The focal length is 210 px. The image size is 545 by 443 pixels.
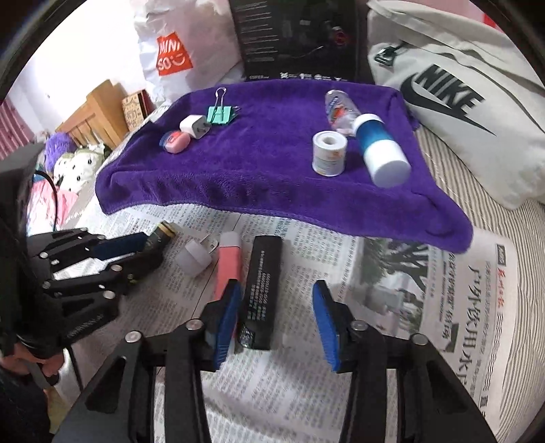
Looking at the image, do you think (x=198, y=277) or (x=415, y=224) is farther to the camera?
(x=198, y=277)

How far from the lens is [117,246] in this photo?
146mm

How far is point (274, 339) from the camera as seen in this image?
0.400 ft

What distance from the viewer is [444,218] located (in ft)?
0.38

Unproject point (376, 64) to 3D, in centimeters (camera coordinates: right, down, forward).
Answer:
(15.1, -25.5, 21.7)

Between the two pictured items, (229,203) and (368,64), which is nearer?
(229,203)

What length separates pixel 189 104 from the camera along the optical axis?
0.28 m

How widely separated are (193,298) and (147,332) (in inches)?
2.06

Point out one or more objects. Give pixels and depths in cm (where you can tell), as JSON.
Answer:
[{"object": "black bar-shaped box", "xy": [260, 290], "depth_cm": 12.9}, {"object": "white plug adapter", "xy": [195, 257], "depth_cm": 13.9}, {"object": "striped bedsheet", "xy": [456, 184]}, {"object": "pink tube", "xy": [226, 266], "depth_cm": 14.1}]

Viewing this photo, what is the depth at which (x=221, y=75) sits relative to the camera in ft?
1.01

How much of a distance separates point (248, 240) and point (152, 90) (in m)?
0.45

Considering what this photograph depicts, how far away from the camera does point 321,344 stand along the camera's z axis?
0.12 metres

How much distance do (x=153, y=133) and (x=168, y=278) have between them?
0.698ft

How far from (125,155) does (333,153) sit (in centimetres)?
25.3

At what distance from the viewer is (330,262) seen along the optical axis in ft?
0.47

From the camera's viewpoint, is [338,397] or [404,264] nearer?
[338,397]

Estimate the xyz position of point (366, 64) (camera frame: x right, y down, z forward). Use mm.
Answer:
(149, -280, 243)

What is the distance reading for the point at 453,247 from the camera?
4.87 inches
